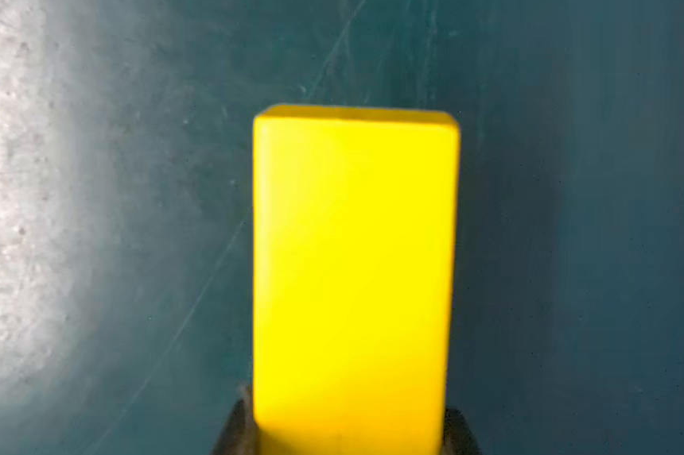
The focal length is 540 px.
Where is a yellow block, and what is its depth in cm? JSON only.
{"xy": [351, 170], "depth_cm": 7.7}
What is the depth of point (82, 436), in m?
0.131
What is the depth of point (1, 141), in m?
0.124
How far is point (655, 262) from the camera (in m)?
0.131
